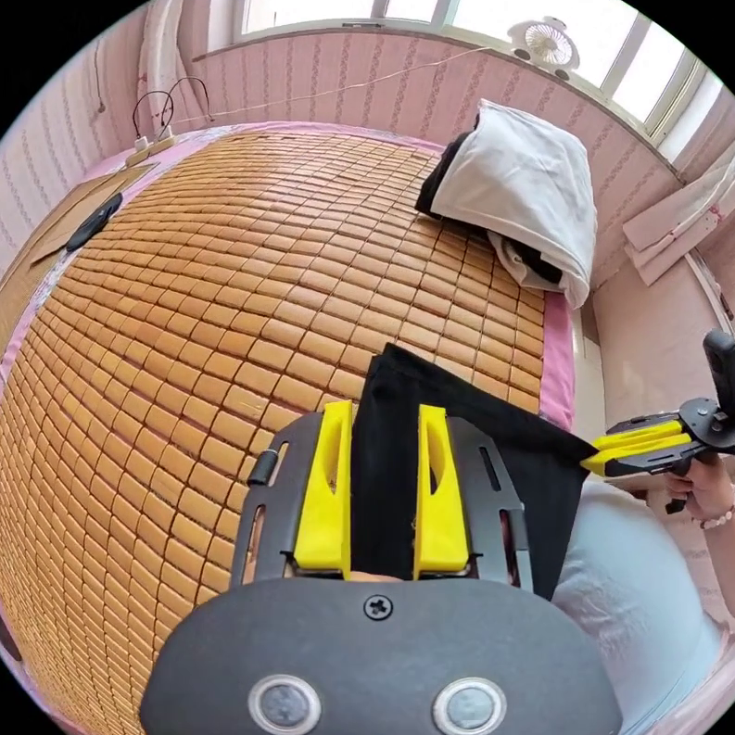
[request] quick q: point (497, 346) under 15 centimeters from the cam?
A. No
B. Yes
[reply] A. No
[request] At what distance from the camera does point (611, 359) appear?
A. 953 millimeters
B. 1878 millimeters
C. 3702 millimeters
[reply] A. 953 millimeters
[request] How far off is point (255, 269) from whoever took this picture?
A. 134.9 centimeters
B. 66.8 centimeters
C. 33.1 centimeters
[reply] C. 33.1 centimeters
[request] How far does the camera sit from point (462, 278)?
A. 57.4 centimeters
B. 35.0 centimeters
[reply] B. 35.0 centimeters
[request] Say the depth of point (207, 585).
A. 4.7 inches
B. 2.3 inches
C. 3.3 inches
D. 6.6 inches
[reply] D. 6.6 inches
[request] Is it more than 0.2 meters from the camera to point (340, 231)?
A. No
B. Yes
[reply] B. Yes
